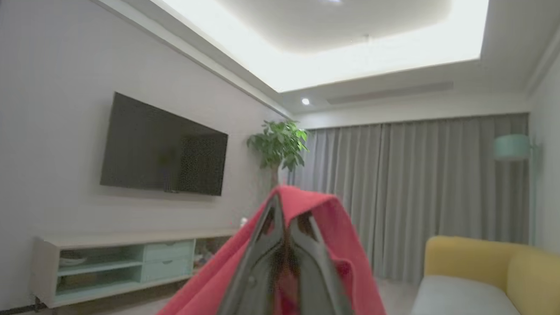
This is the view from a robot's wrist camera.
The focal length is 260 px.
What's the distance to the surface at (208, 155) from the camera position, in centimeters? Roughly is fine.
Depth: 272 cm.
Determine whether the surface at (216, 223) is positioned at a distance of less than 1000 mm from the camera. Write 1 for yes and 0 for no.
0
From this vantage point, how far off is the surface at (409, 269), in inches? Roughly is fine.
118 in from the camera.
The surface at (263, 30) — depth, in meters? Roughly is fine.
Approximately 2.56 m.
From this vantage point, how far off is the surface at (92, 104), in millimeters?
About 1964 mm from the camera.
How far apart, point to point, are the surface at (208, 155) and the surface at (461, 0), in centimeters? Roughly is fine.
Roughly 242 cm in a straight line.
